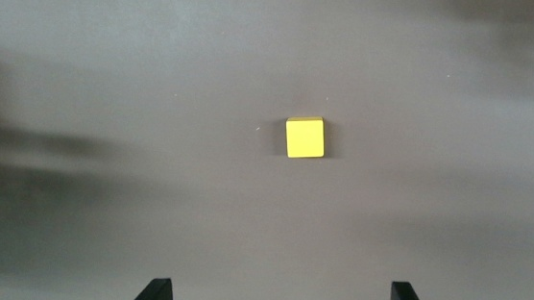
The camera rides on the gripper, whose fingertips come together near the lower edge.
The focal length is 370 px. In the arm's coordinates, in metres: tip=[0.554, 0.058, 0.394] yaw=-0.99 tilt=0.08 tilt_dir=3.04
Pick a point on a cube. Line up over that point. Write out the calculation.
Cube: at (305, 137)
Where the gripper would land: (312, 152)
Error right in the image ~ -0.008 m
Error up in the image ~ 0.020 m
Image right, in the arm's axes = (cos(yaw), sin(yaw)) = (cos(-0.99), sin(-0.99)) = (0.549, -0.836)
Image up, in the arm's axes = (-sin(yaw), cos(yaw)) = (0.836, 0.549)
Move = error right * image right + error up * image up = -0.008 * (0.549, -0.836) + 0.020 * (0.836, 0.549) = (0.012, 0.018) m
New position = tip + move = (0.554, 0.058) + (0.012, 0.018) = (0.566, 0.076) m
Distance to move = sqrt(0.012**2 + 0.018**2) = 0.022 m
Lined up before moving (within 0.02 m)? 0.022 >= 0.02, so no
